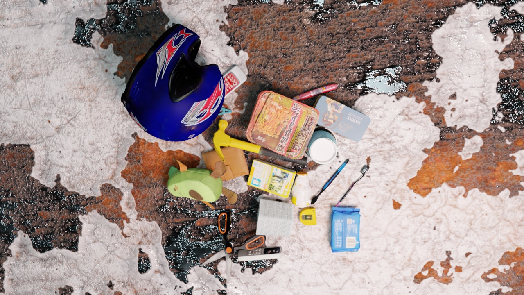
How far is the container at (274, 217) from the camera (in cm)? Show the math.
Endpoints: (257, 217), (293, 217)
Actual span ~ 11.4 cm
Span in the image = 293 - 257 = 36 px
Focal length ~ 380 px
Depth = focal length * actual span / span in the image = 380 * 11.4 / 36 = 120.3 cm
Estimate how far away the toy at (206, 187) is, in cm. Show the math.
Endpoints: (170, 192), (236, 193)
Actual span ~ 20.5 cm
Span in the image = sqrt((236 - 170)**2 + (193 - 192)**2) = 66 px
Depth = focal length * actual span / span in the image = 380 * 20.5 / 66 = 118.0 cm
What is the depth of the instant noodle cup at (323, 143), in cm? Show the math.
Endpoints: (321, 127), (321, 164)
Actual span ~ 11.2 cm
Span in the image = 164 - 127 = 37 px
Depth = focal length * actual span / span in the image = 380 * 11.2 / 37 = 115.0 cm
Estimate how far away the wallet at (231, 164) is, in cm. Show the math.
Endpoints: (206, 167), (245, 157)
Actual span ~ 13.1 cm
Span in the image = sqrt((245 - 206)**2 + (167 - 157)**2) = 40 px
Depth = focal length * actual span / span in the image = 380 * 13.1 / 40 = 124.5 cm
